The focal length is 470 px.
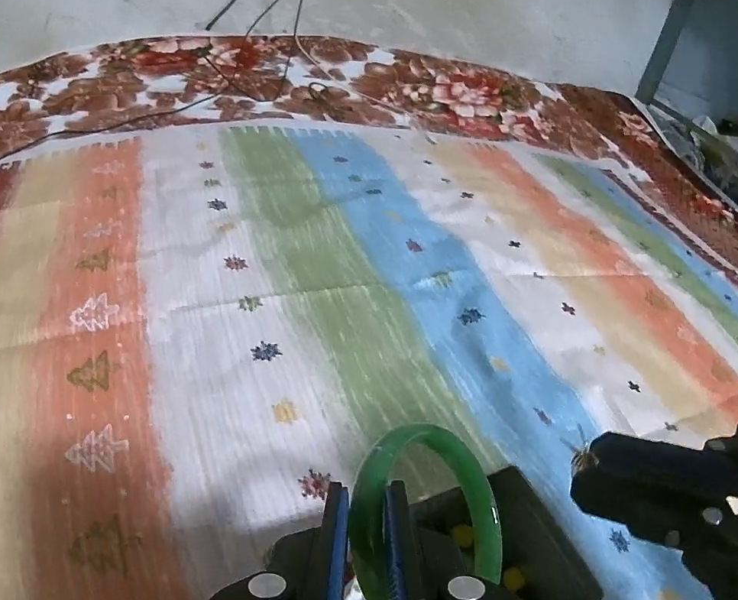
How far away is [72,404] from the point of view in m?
0.27

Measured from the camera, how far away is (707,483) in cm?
11.3

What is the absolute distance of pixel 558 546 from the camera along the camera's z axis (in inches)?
7.88

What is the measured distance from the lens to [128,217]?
452mm

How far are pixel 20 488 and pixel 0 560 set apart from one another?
0.05 meters

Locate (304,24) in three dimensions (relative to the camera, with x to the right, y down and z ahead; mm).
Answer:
(-148, -669, 984)

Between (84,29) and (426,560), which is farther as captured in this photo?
(84,29)

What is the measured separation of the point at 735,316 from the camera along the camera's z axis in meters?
0.61

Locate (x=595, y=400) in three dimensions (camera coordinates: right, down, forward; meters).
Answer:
(0.202, 0.082, 0.376)

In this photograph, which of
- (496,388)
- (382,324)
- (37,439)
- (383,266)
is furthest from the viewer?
(383,266)

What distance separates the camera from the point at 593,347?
1.454 feet

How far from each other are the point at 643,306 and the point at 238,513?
0.54 meters

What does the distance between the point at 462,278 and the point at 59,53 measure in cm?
102.4

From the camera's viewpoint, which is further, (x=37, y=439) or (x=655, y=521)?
(x=37, y=439)

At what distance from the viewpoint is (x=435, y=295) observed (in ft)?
1.46

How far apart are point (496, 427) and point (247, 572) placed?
0.681 ft

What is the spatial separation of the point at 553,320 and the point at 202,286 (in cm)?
34.4

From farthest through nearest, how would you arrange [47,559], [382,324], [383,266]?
1. [383,266]
2. [382,324]
3. [47,559]

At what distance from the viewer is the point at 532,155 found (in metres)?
0.91

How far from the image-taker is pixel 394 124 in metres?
0.85

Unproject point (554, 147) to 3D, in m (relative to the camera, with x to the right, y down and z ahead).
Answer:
(0.430, -0.373, 1.012)

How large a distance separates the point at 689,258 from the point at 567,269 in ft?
1.32

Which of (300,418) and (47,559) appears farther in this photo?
(300,418)
